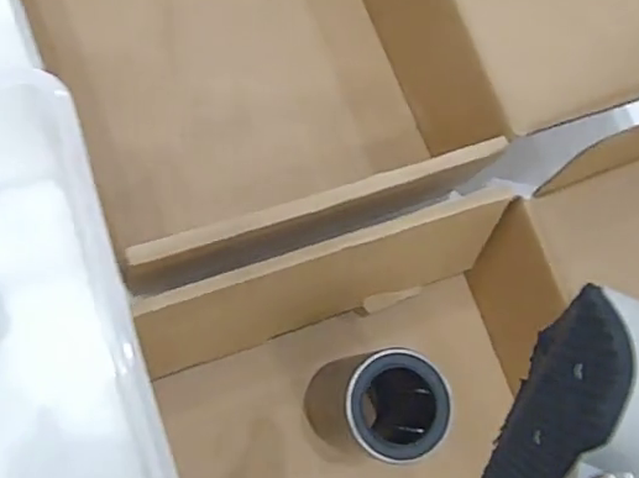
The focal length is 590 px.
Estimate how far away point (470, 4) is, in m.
0.302
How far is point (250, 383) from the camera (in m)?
0.320
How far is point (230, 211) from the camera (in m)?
0.333
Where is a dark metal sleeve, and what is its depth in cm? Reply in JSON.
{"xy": [393, 409], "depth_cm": 29.2}
